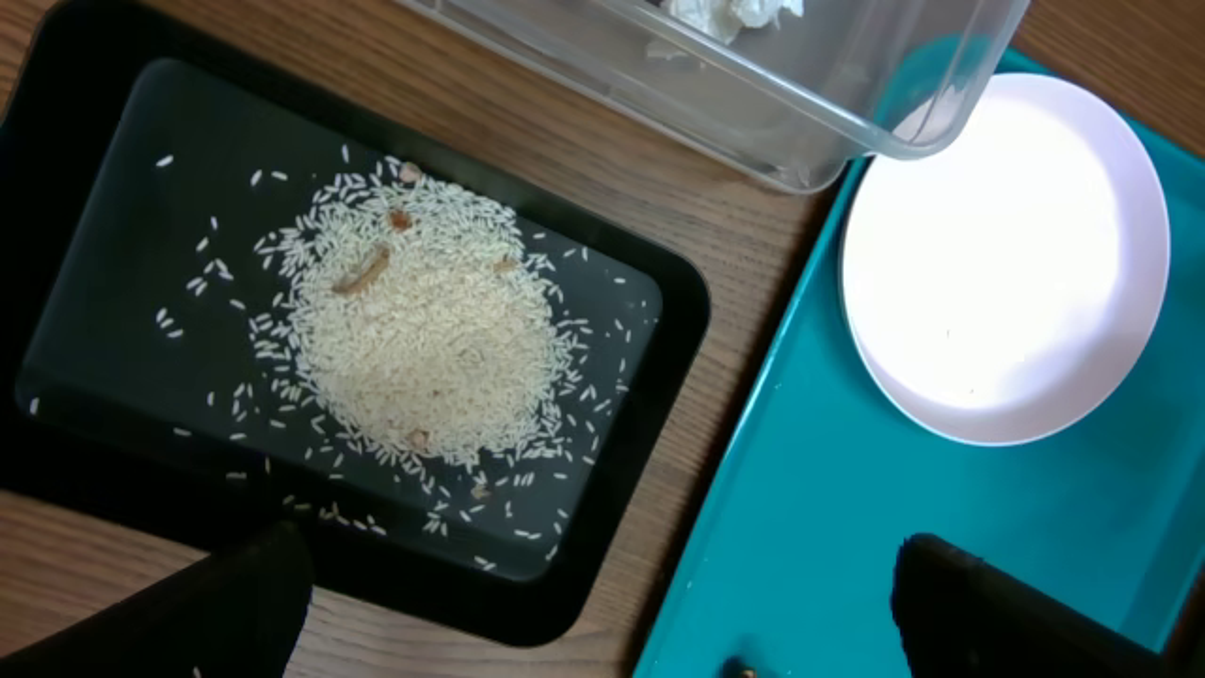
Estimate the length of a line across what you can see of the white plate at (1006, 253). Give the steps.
True size ≈ 18.4 cm
Edge pixels: (867, 366), (1153, 167)
Size in pixels = √((1153 − 867)² + (366 − 167)²) = 348 px
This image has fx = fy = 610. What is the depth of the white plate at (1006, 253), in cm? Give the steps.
Depth = focal length × true size ÷ size in pixels = 610 × 18.4 ÷ 348 = 32.3 cm
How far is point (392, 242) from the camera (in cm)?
27.3
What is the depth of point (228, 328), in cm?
26.7
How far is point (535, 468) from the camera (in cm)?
29.7
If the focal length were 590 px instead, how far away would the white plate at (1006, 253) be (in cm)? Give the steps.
Depth = focal length × true size ÷ size in pixels = 590 × 18.4 ÷ 348 = 31.2 cm
